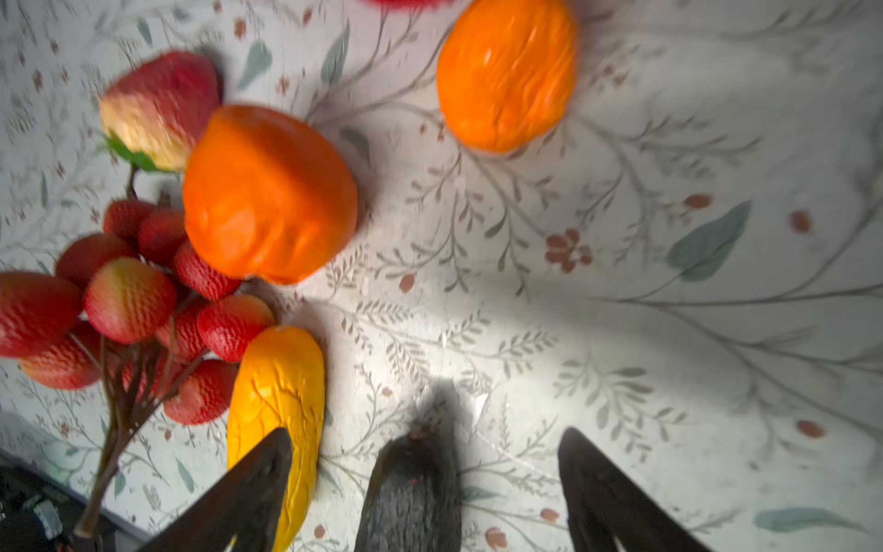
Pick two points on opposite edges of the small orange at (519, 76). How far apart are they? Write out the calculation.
Real span ≈ 4.8 cm
Opposite edges: (437, 76), (576, 76)
Apparent span = 576 - 437 = 139 px
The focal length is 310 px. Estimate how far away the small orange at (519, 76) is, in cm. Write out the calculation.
Depth = focal length * real span / apparent span = 310 * 4.8 / 139 = 10.7 cm
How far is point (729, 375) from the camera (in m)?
0.120
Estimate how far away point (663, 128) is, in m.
0.122
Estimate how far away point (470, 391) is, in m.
0.159
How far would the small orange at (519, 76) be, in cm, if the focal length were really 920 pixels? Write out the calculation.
Depth = focal length * real span / apparent span = 920 * 4.8 / 139 = 31.8 cm
